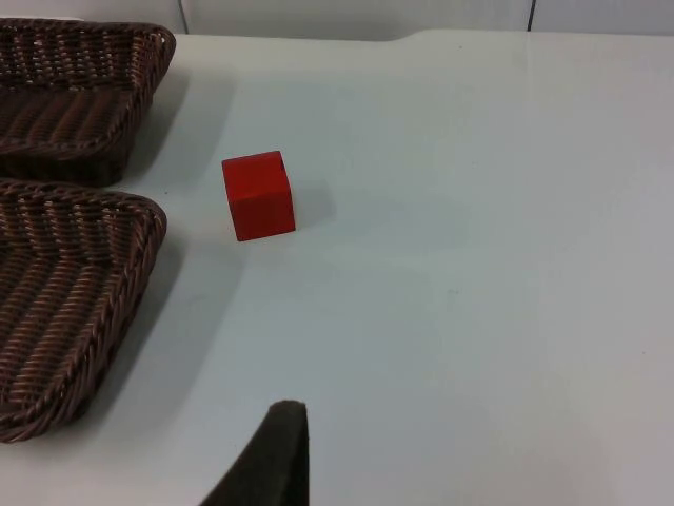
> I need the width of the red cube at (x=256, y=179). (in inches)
1.9 inches or so.
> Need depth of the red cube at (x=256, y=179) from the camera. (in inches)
Close to 19.9 inches.
